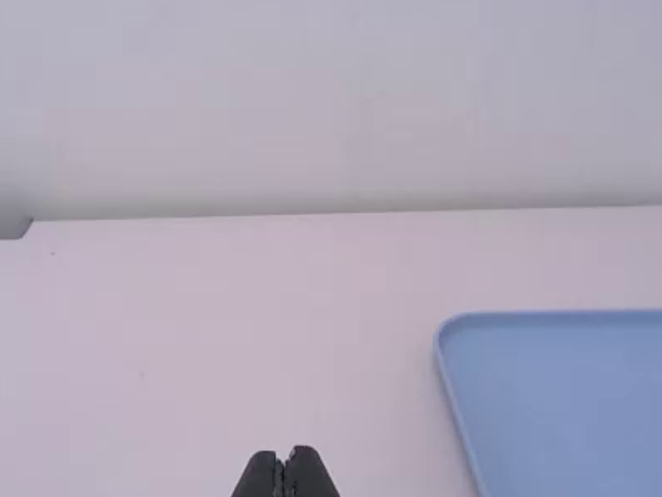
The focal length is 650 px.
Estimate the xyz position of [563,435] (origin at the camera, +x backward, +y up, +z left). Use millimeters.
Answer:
(-365, -102, -127)

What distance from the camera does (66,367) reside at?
398 millimetres

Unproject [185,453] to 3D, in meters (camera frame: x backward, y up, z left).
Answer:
(-0.345, -0.111, 0.078)

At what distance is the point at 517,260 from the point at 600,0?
8.52 inches

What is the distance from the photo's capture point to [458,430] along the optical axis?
14.40 inches

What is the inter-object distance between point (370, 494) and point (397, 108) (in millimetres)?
339

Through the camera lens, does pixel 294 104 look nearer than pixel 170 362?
No

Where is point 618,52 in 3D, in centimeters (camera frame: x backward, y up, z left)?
(-55.0, 16.2, -23.7)

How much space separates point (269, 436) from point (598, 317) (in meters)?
0.24

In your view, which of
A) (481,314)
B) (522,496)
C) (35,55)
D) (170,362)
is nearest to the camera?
(522,496)

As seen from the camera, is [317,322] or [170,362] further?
[317,322]

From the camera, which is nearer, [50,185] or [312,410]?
[312,410]

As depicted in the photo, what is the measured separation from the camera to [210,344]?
423 millimetres

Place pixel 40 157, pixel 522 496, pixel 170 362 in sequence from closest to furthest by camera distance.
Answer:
pixel 522 496, pixel 170 362, pixel 40 157

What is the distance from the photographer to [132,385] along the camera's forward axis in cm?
38.7

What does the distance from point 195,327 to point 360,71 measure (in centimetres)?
25.5

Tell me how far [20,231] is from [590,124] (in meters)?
0.51

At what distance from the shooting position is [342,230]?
1.830 ft

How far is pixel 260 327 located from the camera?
0.44 m

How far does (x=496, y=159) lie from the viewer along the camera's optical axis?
23.35 inches

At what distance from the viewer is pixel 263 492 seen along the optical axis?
7.8 cm

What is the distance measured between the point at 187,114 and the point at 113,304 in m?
0.18

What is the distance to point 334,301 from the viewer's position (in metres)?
0.47
